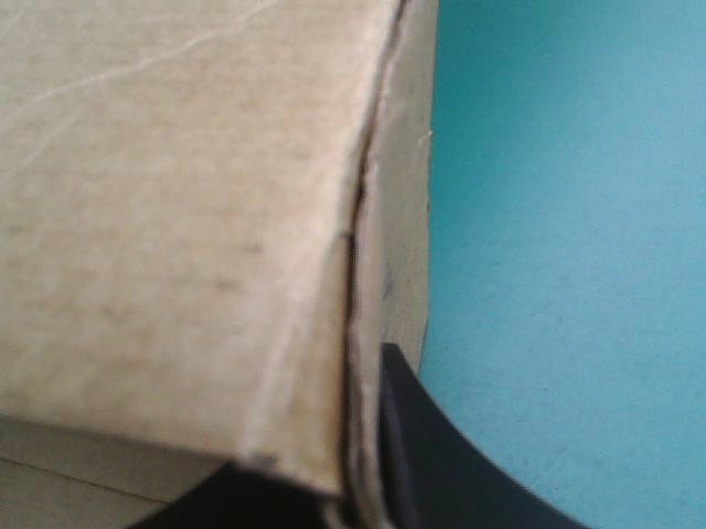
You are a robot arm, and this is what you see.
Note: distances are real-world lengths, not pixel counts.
(1) Now find how far the spot at (592,231) is from the spot at (526,53).
Solution: ~0.121m.
(2) Work out how far the spot at (640,400) is from the camera's viewpoint.
Solution: ~0.220m.
(3) Work out how far the spot at (592,231) is from the camera's viewpoint.
Solution: ~0.259m.
(4) Find the real distance, not the image one, between the spot at (640,400) and the spot at (603,100).
Solution: ~0.159m.
(5) how far away is the spot at (555,290) from the camera in this shot
Solution: ~0.247m.
(6) need distance the spot at (511,447) to the spot at (555,290)
Solution: ~0.073m.
(7) What's the z-distance of the spot at (526,53) from the camera?
Solution: ~0.319m.
